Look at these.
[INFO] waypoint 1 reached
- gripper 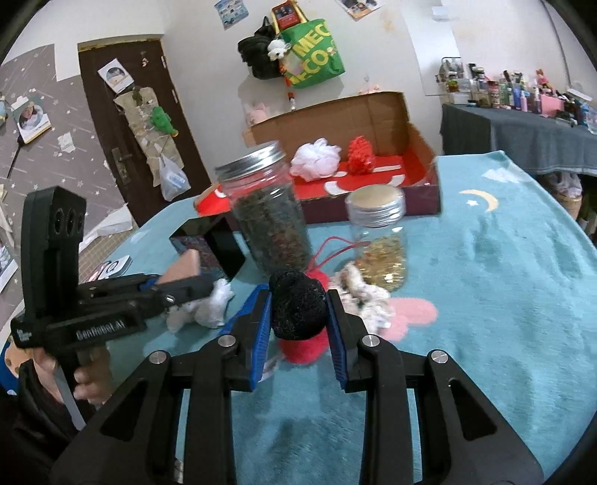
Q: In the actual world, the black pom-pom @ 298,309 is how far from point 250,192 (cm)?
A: About 9.6 cm
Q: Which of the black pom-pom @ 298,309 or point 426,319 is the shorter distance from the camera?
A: The black pom-pom @ 298,309
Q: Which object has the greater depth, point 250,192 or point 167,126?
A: Point 167,126
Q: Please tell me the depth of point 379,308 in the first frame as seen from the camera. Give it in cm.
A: About 13.0 cm
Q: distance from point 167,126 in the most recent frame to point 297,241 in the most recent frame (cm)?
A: About 167.9 cm
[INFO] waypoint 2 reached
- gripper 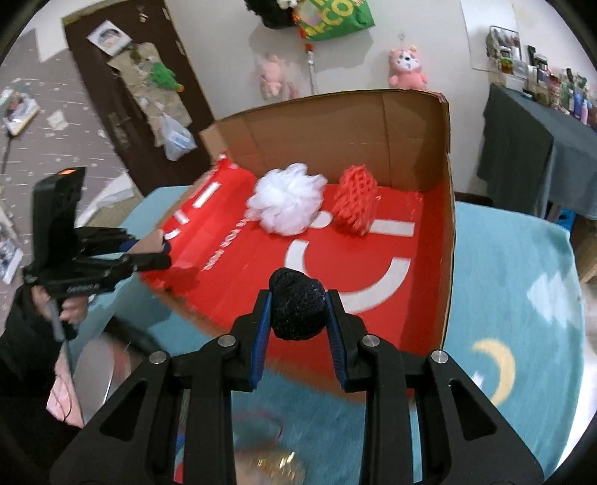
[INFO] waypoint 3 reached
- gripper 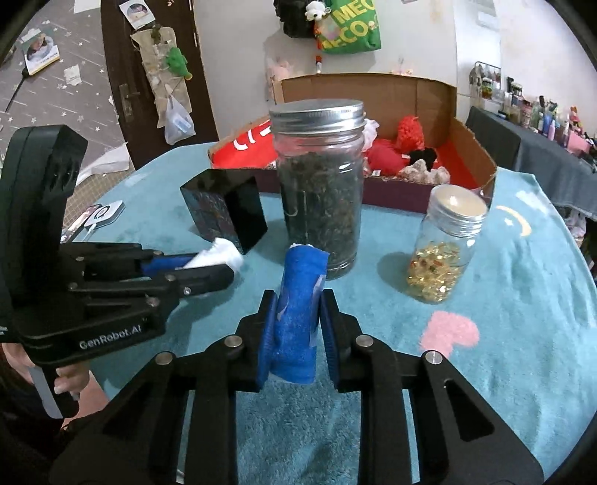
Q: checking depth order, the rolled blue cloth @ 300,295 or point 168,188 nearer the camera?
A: The rolled blue cloth @ 300,295
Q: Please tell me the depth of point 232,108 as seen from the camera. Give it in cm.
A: About 152.6 cm
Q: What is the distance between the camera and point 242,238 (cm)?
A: About 20.4 cm
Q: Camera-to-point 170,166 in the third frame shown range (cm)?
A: About 49.1 cm
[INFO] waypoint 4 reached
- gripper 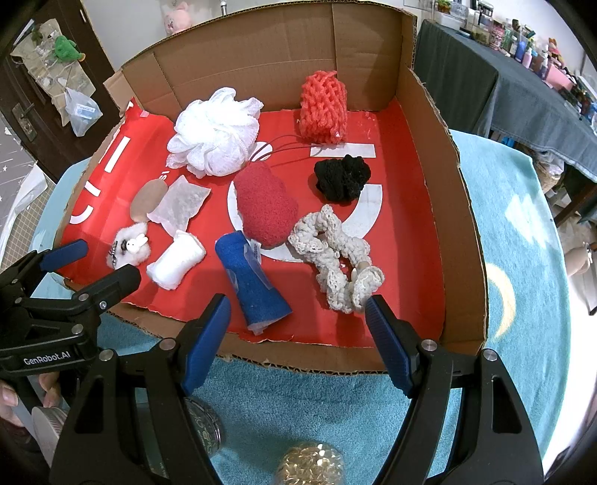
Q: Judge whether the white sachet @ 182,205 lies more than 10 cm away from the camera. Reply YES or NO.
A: YES
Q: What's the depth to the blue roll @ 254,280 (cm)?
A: About 14.8 cm
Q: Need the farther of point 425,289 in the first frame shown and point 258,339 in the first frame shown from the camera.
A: Point 425,289 in the first frame shown
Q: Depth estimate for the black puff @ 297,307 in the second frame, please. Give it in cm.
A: About 10.6 cm
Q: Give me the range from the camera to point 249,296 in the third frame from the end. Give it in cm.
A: About 24.0 cm
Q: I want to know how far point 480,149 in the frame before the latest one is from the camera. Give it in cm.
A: About 19.1 cm
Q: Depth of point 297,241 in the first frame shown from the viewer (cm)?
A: About 19.6 cm
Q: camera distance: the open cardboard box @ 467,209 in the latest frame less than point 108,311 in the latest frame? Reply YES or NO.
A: YES
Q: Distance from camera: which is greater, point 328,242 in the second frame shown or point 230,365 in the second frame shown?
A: Point 328,242 in the second frame shown
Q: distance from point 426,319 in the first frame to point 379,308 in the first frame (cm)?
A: About 4.6 cm
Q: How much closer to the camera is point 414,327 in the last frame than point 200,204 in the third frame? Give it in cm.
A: 6.8 cm
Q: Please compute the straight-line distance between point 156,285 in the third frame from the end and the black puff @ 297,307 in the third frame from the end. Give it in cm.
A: About 24.8 cm
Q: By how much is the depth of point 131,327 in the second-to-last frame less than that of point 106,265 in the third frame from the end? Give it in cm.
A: 7.2 cm
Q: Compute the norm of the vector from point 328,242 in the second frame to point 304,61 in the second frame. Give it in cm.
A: About 120.3 cm
